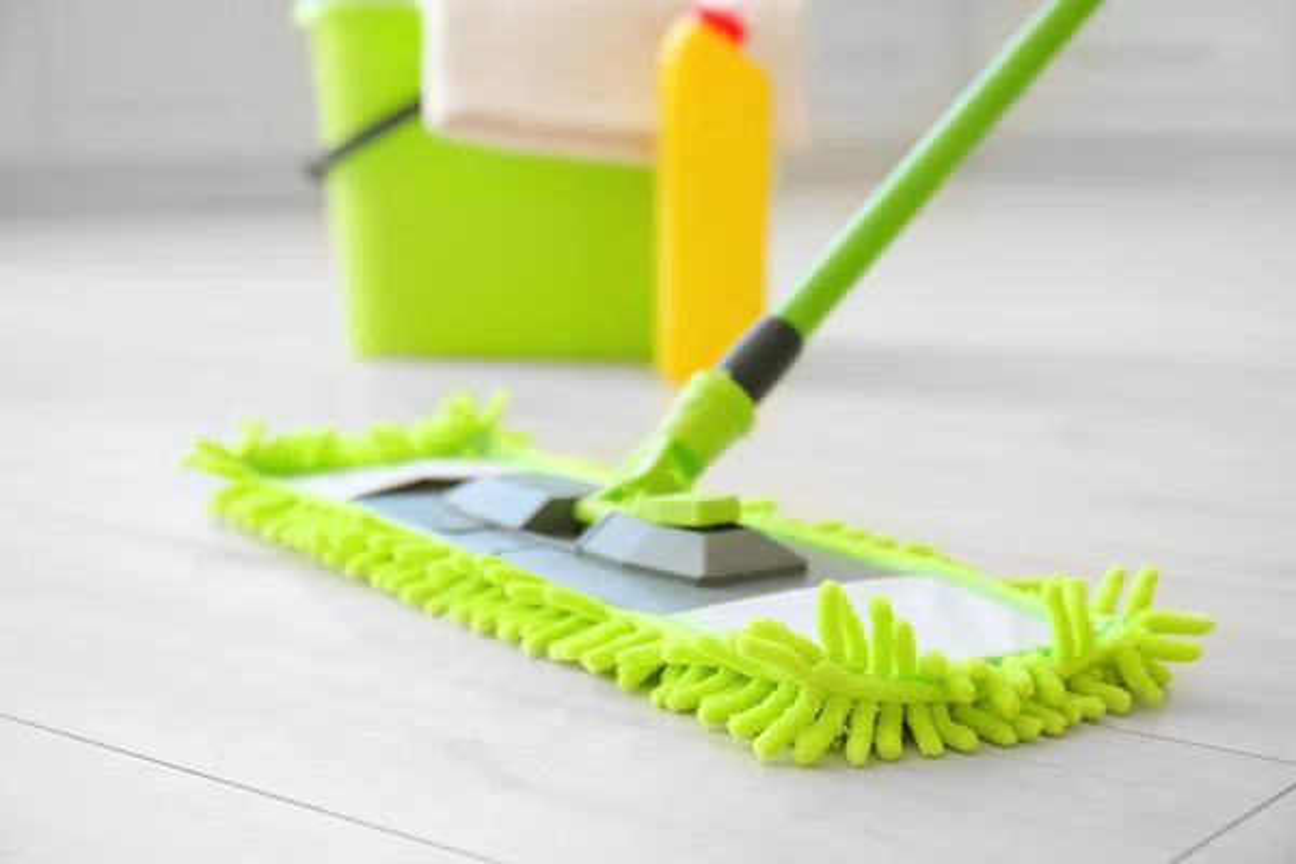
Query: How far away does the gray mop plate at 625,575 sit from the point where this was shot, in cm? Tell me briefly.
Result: The distance from the camera to the gray mop plate at 625,575 is 123.8 centimetres.
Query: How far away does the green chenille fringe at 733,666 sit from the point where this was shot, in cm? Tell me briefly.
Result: The distance from the camera to the green chenille fringe at 733,666 is 111.3 centimetres.
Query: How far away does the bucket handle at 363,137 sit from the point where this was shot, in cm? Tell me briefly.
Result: The distance from the camera to the bucket handle at 363,137 is 206.2 centimetres.
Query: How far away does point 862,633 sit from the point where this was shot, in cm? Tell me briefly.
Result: The distance from the camera to point 862,633 is 108.8 centimetres.
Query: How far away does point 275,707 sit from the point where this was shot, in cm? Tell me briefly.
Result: The distance from the camera to point 275,707 is 114.4 centimetres.
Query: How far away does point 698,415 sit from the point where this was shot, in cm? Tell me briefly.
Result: The distance from the camera to point 698,415 is 130.6 centimetres.
